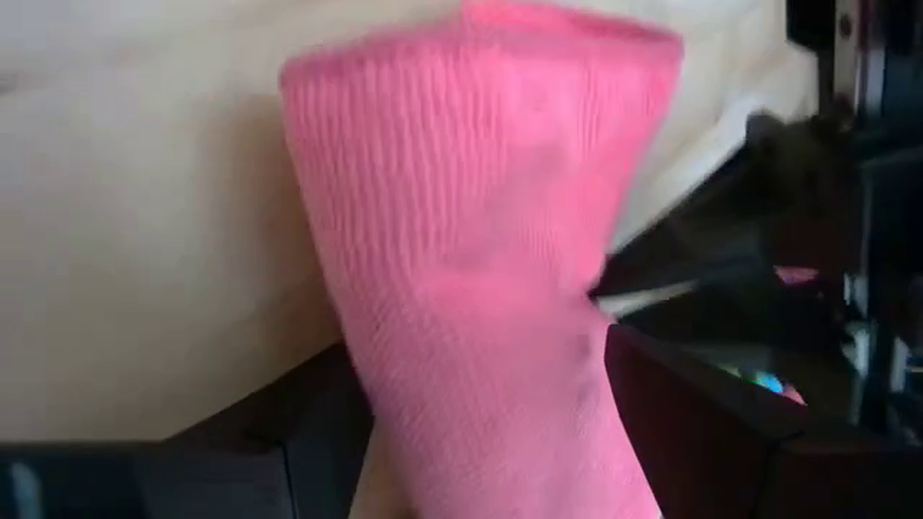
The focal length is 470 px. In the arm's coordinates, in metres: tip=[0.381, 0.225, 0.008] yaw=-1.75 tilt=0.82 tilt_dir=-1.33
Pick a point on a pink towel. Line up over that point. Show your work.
Pink towel: pixel (476, 260)
Going straight down, the gripper lands at: (503, 342)
Error right in the image ≈ -0.020 m
Error up in the image ≈ 0.020 m
Image right, in the arm's axes = (cos(yaw), sin(yaw)) = (cos(-1.75), sin(-1.75)) = (-0.178, -0.984)
Image up, in the arm's axes = (-sin(yaw), cos(yaw)) = (0.984, -0.178)
Move = error right × image right + error up × image up = -0.020 × (-0.178, -0.984) + 0.020 × (0.984, -0.178) = (0.023, 0.016) m
Goal = tip + move = (0.381, 0.225) + (0.023, 0.016) = (0.404, 0.241) m
Distance to move = √(0.023² + 0.016²) = 0.028 m
Lined up already (within 0.02 m)? 0.028 ≥ 0.02, so no
